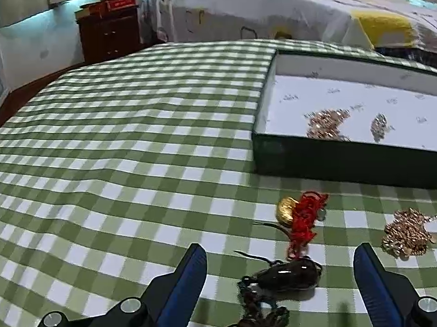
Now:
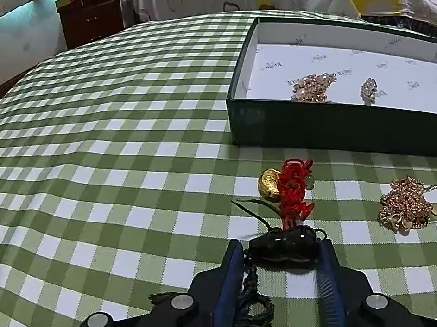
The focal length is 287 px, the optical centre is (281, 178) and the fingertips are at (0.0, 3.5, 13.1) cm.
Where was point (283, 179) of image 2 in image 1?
[298, 208]
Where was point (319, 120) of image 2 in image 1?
[332, 155]
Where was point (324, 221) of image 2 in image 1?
[334, 246]
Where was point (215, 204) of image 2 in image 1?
[237, 227]
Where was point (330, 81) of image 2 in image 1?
[343, 117]
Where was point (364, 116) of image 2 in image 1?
[373, 153]
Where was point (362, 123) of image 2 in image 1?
[371, 159]
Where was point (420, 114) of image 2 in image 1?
[424, 152]
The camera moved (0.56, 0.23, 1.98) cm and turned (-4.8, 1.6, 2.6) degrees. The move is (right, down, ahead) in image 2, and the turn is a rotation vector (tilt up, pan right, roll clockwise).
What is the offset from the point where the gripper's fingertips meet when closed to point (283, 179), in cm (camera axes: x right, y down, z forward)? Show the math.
Same point in image 1: (298, 208)
Lens distortion: small
With the camera's turn undone = (298, 208) rotated by (4.8, -1.6, -2.6) degrees = (291, 183)
Disparity in x = 291 - 283 = 8 px, too small to triangulate
Depth ~ 15.5 cm
Right of the camera = (x - centre x) * depth / focal length = (283 - 281) * 15.5 / 287 = 0.1 cm
Down from the camera = (y - centre y) * depth / focal length = (179 - 178) * 15.5 / 287 = 0.1 cm
Offset = (right, down, depth) - fingertips = (0.1, 0.1, 15.5) - (0.0, 3.5, 13.1) = (0.1, -3.4, 2.4) cm
Would the fingertips close on that exact spot? no
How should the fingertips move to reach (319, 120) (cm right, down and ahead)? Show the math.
Same point in image 1: (332, 155)
Lens distortion: small
With the camera's turn undone = (332, 155) rotated by (4.8, -1.6, -2.6) degrees = (323, 129)
Disparity in y = 129 - 120 = 9 px, too small to triangulate
Depth ~ 17.0 cm
Right of the camera = (x - centre x) * depth / focal length = (319 - 281) * 17.0 / 287 = 2.3 cm
Down from the camera = (y - centre y) * depth / focal length = (120 - 178) * 17.0 / 287 = -3.4 cm
Offset = (right, down, depth) - fingertips = (2.3, -3.4, 17.0) - (0.0, 3.5, 13.1) = (2.3, -6.9, 3.9) cm
Would the fingertips close on that exact spot? no
